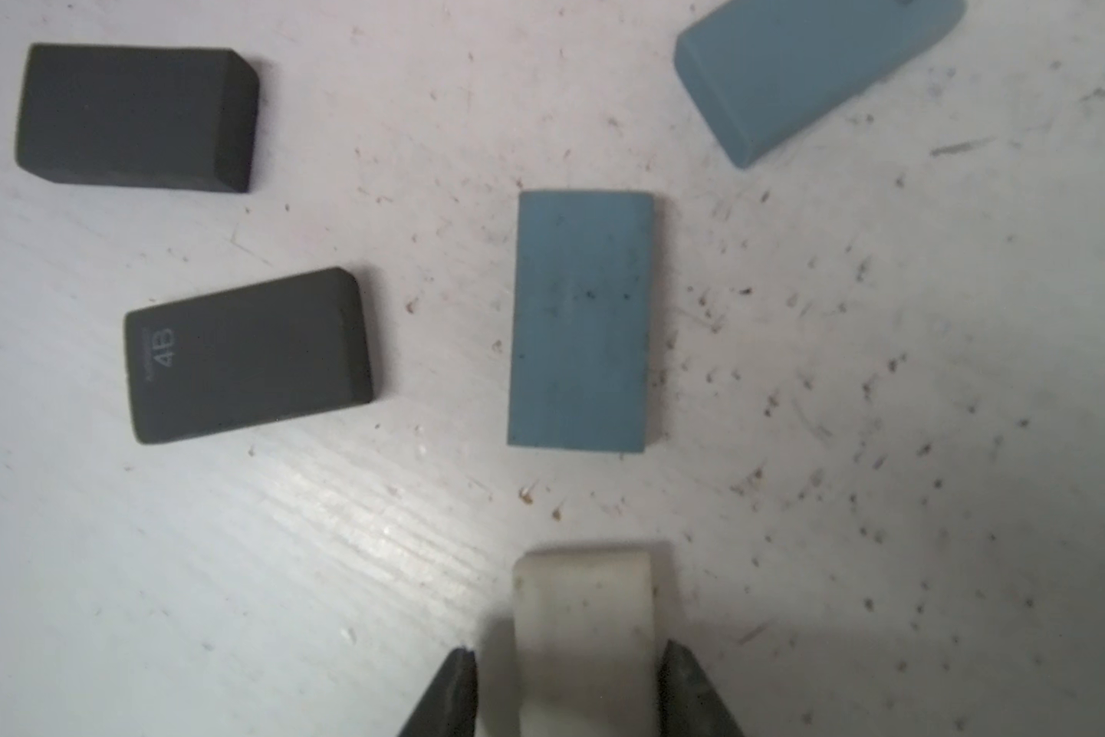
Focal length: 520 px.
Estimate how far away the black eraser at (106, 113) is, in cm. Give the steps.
Physical span ≈ 4.6 cm
Edges: (20, 109), (255, 122)
Apparent span = √((255 - 20)² + (122 - 109)²) = 235 px
Depth = focal length × physical span / apparent span = 520 × 4.6 / 235 = 10.2 cm
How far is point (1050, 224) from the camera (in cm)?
9.6
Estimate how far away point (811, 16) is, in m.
0.092
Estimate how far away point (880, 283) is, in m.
0.098
